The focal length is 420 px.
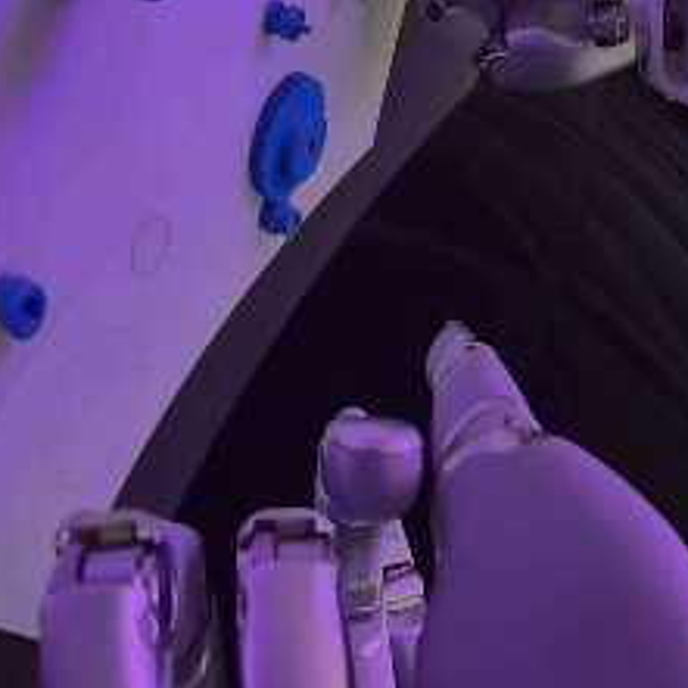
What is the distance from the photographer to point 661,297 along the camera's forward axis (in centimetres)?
96.9

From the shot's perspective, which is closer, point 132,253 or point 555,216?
point 132,253

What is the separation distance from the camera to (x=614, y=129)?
1.468 meters

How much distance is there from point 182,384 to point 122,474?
0.207 feet

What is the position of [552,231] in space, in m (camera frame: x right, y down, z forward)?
(0.488, -0.243, 0.947)

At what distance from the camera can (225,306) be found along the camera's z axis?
276 mm

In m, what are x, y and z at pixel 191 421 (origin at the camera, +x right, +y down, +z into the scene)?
(-0.113, 0.040, 0.305)

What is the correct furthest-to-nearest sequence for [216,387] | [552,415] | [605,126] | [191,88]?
[605,126]
[552,415]
[216,387]
[191,88]

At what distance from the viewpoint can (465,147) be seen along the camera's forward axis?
1000 mm

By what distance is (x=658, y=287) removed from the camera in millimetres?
985

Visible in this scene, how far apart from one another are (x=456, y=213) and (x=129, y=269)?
0.775 meters

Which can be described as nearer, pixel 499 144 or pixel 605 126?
pixel 499 144

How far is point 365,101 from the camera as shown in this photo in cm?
33.3

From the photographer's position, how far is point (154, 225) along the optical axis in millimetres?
185

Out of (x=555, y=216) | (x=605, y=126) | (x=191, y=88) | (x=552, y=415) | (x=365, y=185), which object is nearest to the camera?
(x=191, y=88)

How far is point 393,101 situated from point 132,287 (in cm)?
30.0

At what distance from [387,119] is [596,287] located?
736 mm

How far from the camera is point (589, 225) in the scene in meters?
1.019

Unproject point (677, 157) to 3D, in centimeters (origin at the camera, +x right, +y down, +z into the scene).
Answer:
(153.7, -87.3, 162.2)

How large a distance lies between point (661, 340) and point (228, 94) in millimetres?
1097

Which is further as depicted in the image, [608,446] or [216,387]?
[608,446]

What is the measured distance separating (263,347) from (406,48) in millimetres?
243

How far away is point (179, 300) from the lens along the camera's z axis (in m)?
0.225
